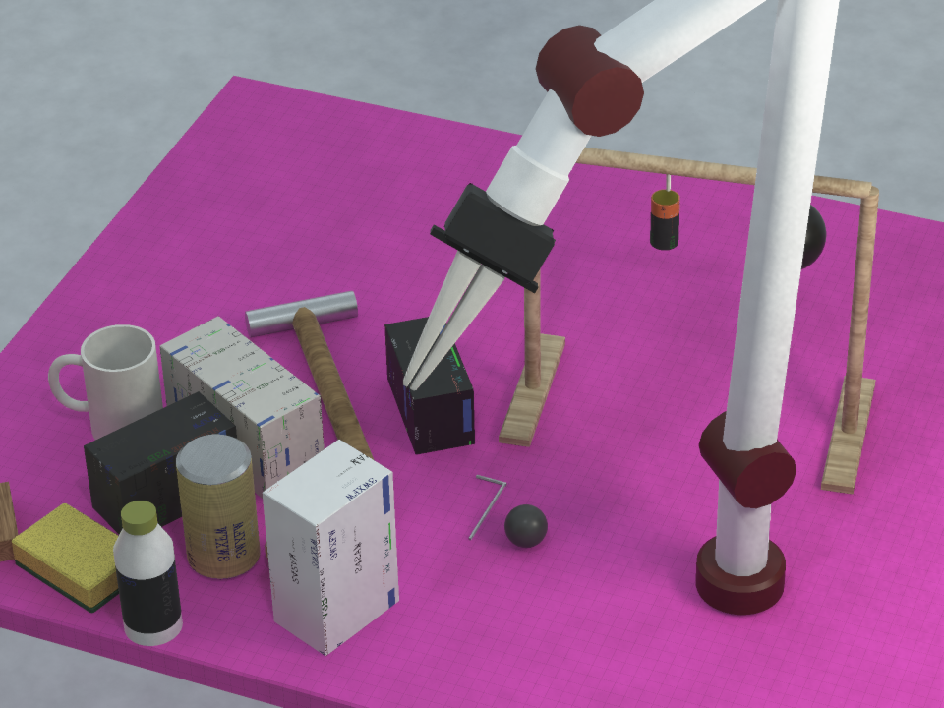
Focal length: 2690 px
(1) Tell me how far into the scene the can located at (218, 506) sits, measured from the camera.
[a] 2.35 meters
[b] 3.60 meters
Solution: a
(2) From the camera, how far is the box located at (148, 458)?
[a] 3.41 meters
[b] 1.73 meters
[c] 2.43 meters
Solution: c
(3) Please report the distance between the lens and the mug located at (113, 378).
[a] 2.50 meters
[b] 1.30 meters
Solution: a
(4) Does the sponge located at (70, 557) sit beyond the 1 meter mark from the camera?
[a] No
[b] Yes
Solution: b
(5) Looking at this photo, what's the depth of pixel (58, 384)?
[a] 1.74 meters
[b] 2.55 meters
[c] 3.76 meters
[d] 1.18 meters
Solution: b
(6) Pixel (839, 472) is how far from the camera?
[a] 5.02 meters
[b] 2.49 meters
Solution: b
